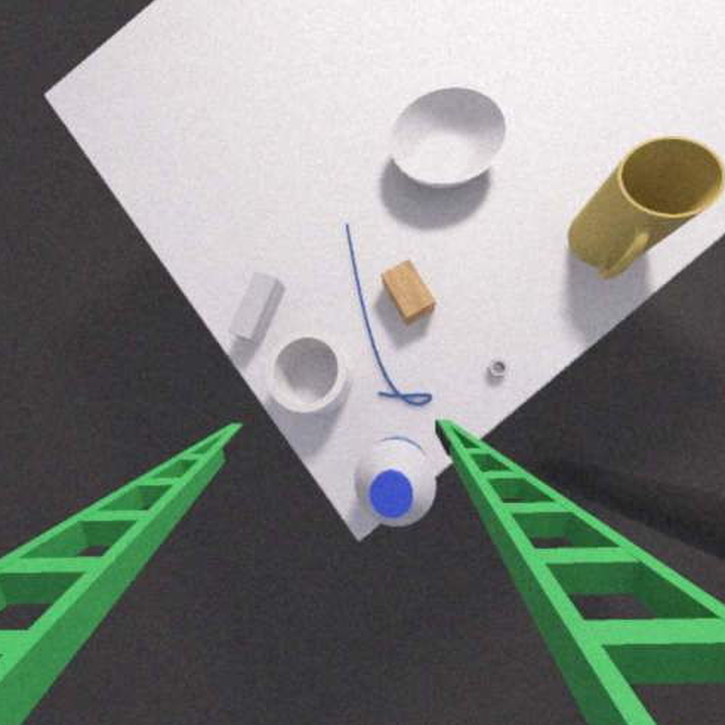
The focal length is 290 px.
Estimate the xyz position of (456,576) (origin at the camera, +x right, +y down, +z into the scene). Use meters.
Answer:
(0.277, 0.640, 0.862)

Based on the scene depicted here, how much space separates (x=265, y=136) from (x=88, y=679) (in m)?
1.688

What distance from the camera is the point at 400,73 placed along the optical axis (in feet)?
1.491

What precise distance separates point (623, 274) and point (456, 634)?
1.011 metres

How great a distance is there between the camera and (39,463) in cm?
115.4

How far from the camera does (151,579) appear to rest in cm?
99.4

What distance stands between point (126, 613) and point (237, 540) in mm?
463

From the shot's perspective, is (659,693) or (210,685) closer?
(659,693)

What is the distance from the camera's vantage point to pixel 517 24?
440 mm

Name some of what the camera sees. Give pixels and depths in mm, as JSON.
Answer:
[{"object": "bowl", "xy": [449, 135], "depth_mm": 415}, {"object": "nut", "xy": [503, 366], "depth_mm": 338}, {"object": "mug", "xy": [656, 187], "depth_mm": 320}, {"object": "block", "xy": [407, 292], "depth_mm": 349}, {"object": "bottle", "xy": [394, 484], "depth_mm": 202}]

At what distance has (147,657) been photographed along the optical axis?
944 millimetres

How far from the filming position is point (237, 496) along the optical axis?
3.308 feet

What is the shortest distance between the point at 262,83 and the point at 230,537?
1.199 meters

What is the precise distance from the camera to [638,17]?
1.351 feet

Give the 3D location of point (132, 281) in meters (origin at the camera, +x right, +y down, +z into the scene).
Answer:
(-0.988, -0.336, 1.265)

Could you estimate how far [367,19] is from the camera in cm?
48.6

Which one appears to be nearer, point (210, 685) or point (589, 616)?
point (589, 616)

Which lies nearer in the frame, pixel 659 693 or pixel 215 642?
pixel 659 693
